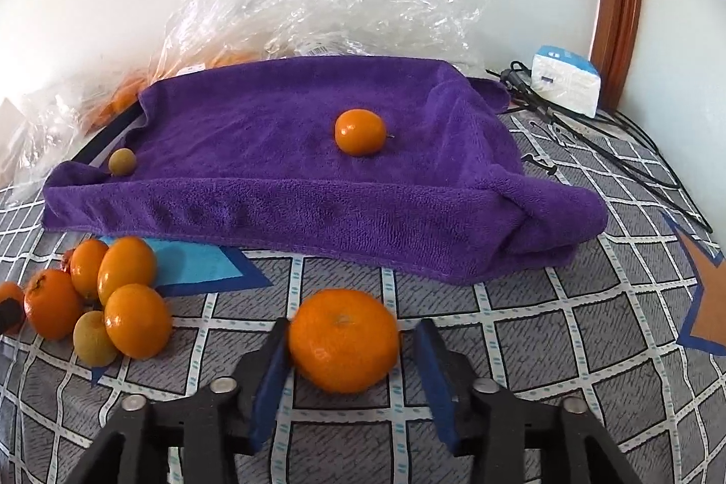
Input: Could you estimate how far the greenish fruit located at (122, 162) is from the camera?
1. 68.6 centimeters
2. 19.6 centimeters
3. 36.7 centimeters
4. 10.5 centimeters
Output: 2
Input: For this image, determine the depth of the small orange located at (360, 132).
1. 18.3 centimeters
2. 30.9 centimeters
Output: 1
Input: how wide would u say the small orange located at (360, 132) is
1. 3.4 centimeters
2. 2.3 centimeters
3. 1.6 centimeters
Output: 1
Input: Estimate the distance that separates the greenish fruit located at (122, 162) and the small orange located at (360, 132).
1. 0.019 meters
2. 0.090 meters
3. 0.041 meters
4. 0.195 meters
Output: 4
